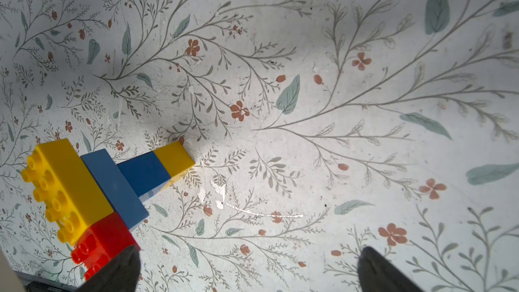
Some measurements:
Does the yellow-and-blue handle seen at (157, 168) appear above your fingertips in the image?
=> yes
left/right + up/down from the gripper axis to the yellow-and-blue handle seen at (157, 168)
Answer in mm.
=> 90 millimeters to the left / 34 millimeters down
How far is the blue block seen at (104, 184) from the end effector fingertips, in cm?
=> 13.1 centimeters
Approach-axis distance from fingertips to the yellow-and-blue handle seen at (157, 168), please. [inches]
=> 4.4 inches
